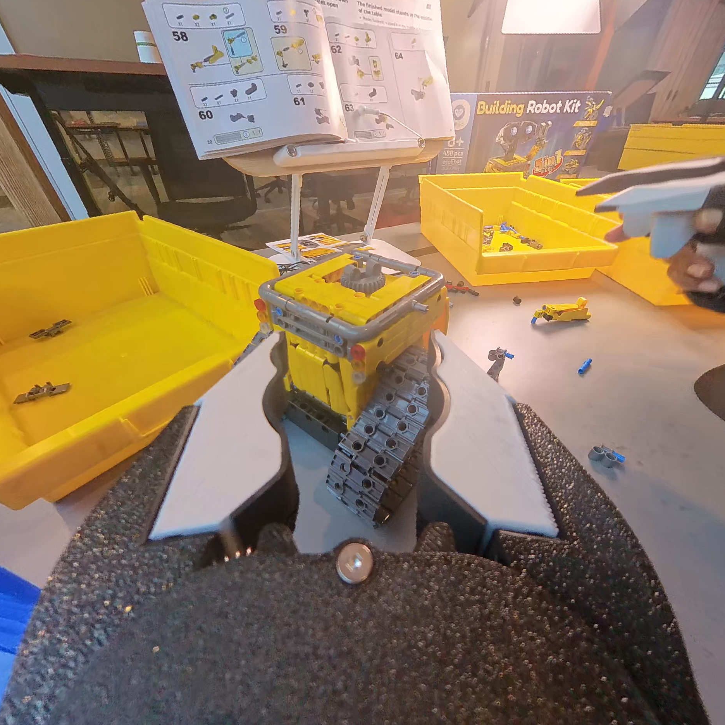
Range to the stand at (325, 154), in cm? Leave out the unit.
36.2
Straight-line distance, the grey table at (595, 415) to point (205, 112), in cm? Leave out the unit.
46.0
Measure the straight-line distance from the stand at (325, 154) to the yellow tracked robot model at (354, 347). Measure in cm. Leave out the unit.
31.0
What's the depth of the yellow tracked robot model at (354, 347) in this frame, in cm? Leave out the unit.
15.9
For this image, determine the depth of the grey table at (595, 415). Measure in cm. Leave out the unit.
26.0
